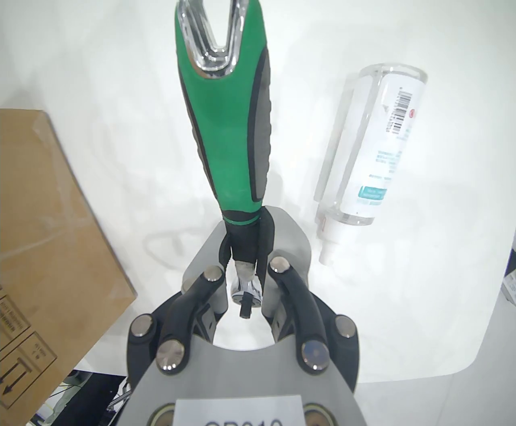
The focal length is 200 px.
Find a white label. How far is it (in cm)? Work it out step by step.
Position in the image: (269, 410)
Opposite edges: (174, 410), (302, 410)
Span in the image = 302 - 174 = 128 px
True span ≈ 3.6 cm
Depth = focal length × true span / span in the image = 200 × 3.6 / 128 = 5.6 cm
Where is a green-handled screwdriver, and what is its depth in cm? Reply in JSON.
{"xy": [224, 82], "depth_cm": 6.6}
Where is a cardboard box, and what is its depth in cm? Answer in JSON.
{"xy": [65, 287], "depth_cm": 19.2}
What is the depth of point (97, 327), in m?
0.22
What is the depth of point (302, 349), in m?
0.06
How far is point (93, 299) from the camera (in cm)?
21.8
